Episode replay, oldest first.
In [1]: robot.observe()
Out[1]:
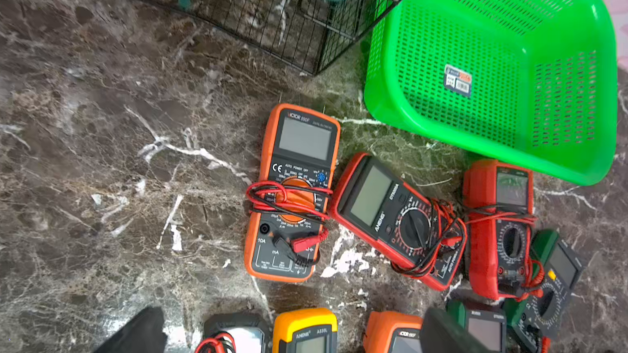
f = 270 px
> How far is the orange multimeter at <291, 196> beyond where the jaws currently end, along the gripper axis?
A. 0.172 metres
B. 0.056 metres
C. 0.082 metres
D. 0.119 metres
A
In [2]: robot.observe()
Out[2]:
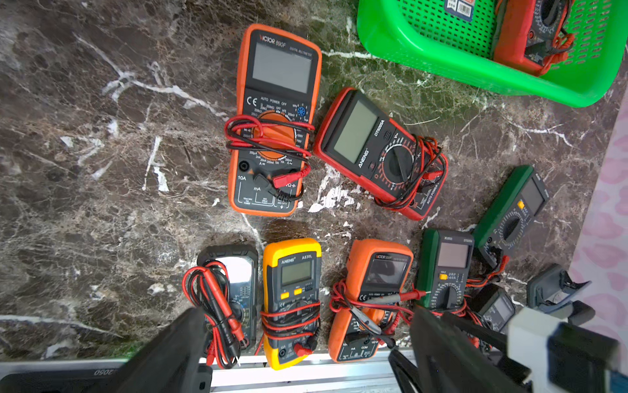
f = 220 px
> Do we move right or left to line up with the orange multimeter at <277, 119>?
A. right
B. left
B
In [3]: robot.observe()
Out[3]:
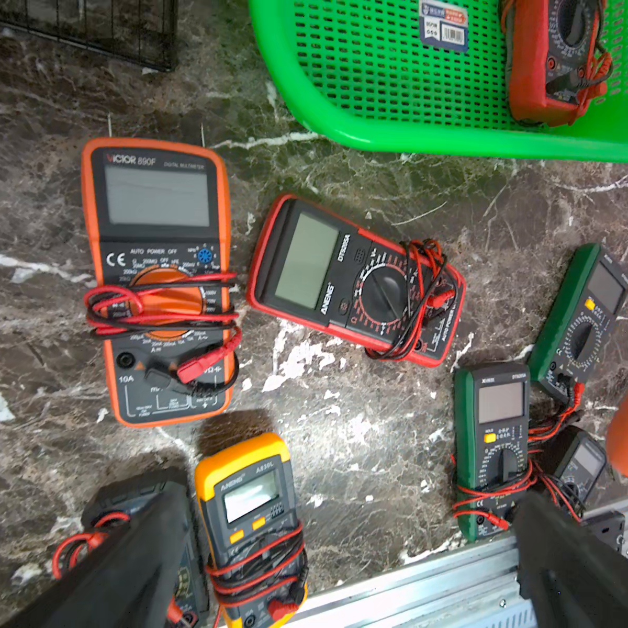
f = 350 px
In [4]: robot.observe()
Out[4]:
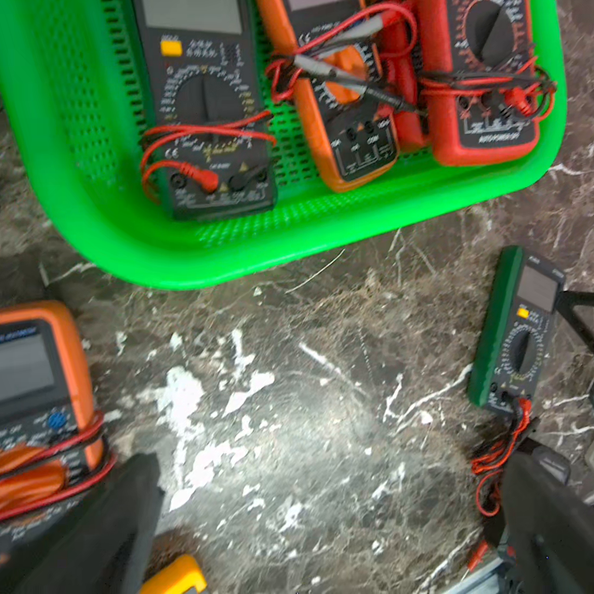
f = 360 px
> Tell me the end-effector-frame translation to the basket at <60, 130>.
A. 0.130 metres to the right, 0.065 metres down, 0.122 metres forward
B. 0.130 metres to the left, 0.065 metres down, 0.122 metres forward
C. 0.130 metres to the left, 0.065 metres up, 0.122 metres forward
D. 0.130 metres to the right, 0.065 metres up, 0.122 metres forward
C
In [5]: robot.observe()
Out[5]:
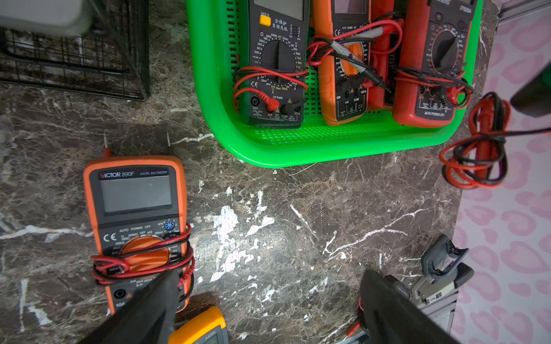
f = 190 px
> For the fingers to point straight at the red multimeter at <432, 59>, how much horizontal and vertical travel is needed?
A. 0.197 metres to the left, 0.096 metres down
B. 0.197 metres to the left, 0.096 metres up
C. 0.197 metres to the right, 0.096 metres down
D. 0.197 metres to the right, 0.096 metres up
D
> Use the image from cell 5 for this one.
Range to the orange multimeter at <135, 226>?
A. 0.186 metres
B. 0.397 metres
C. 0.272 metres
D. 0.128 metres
A
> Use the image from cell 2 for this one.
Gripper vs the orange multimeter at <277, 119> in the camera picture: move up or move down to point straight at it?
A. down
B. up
B
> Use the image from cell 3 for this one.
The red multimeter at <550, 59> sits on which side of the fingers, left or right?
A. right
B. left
A
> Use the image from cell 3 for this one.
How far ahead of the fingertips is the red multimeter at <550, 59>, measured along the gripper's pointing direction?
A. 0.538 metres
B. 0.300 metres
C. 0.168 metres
B
